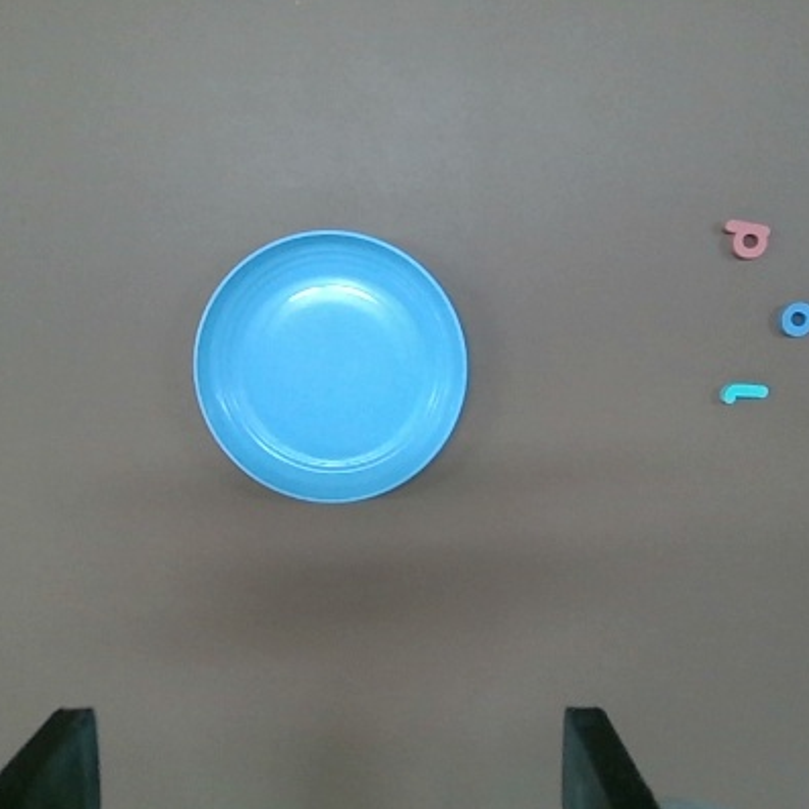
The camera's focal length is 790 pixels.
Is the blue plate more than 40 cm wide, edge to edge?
No
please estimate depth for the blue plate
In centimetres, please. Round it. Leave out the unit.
59
